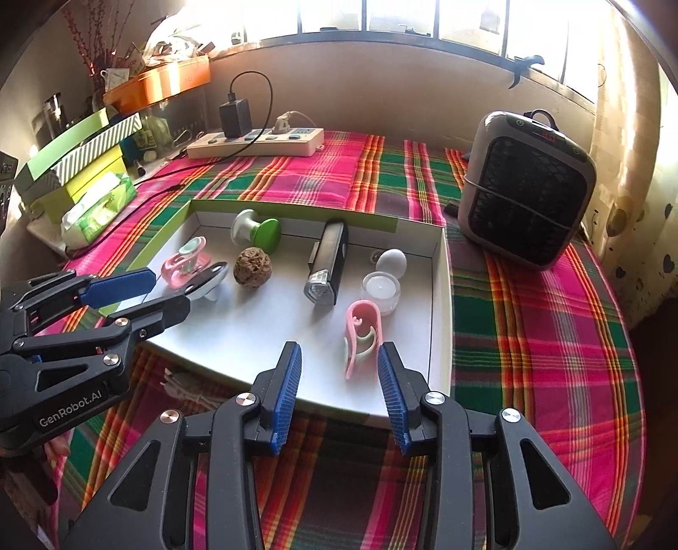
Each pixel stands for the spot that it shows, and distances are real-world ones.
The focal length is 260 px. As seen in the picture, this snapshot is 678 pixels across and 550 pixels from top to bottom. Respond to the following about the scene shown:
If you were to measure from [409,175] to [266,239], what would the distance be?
0.226 meters

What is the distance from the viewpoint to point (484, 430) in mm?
64

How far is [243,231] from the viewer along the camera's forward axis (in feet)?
0.676

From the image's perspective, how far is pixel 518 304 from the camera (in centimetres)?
18.4

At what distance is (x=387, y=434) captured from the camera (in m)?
0.129

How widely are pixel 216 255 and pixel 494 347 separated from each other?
0.798 ft

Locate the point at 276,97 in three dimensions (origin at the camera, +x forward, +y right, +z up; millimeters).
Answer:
(464, -136, 418)

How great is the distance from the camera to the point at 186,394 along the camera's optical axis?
131 millimetres

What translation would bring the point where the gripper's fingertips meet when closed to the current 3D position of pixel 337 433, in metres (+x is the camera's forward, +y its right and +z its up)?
(0.002, -0.001, -0.048)

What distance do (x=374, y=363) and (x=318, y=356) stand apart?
35 millimetres

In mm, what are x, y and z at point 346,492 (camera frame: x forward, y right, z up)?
(108, 5, -113)

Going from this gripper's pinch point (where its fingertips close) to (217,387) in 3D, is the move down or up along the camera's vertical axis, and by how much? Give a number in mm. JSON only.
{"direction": "down", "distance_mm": 29}

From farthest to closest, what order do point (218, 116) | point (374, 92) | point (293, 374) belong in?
point (218, 116), point (374, 92), point (293, 374)

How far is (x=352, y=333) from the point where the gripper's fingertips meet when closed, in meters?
0.025

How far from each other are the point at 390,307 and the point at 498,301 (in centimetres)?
10.0

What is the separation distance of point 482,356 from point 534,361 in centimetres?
5.0

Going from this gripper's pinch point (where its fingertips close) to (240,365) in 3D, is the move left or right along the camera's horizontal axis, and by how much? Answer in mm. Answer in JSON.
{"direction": "left", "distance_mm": 64}

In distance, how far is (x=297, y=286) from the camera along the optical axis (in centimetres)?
19.7

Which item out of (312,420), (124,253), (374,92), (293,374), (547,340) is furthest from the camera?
(374,92)

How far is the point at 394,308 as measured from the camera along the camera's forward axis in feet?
0.575

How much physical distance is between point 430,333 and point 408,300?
3.1 centimetres

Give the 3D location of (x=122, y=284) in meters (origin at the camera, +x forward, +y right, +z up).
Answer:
(0.128, -0.140, -0.001)

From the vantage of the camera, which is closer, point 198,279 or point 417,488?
point 417,488

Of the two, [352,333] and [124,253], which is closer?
[352,333]

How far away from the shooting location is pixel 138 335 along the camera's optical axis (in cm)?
9.9

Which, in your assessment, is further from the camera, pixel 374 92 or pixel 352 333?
pixel 374 92

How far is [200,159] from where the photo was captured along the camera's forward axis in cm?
39.1
